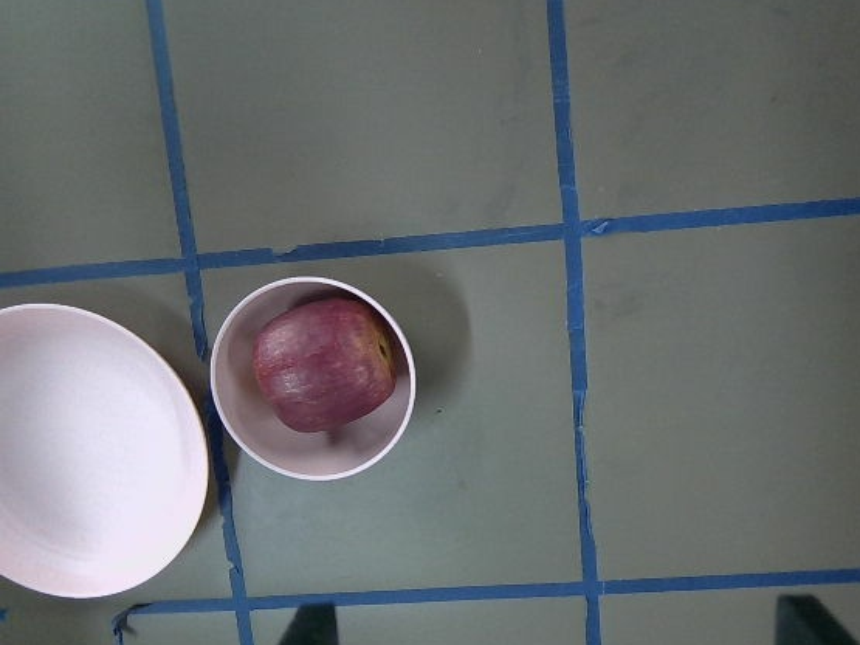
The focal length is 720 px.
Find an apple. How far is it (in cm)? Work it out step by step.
Pixel: (321, 358)
Edge pixels: (262, 390), (387, 336)
Apparent size = sqrt((387 - 262)^2 + (390 - 336)^2) = 136 px
Physical size ≈ 7.6 cm
Depth = focal length * physical size / apparent size = 720 * 7.6 / 136 = 40.2 cm
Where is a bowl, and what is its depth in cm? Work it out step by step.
Pixel: (321, 456)
Edge pixels: (211, 378), (414, 378)
Apparent size = 414 - 211 = 203 px
Physical size ≈ 11.8 cm
Depth = focal length * physical size / apparent size = 720 * 11.8 / 203 = 41.9 cm
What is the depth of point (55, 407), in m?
0.482
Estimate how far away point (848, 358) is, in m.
0.446
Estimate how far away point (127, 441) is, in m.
0.483
